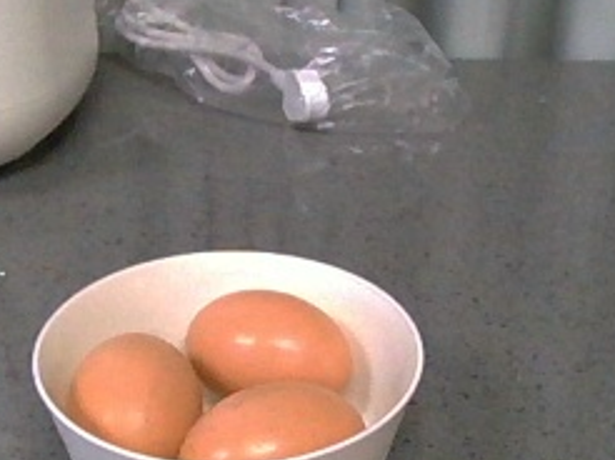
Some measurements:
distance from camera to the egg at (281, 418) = 27.9 centimetres
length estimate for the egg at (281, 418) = 4.9 centimetres
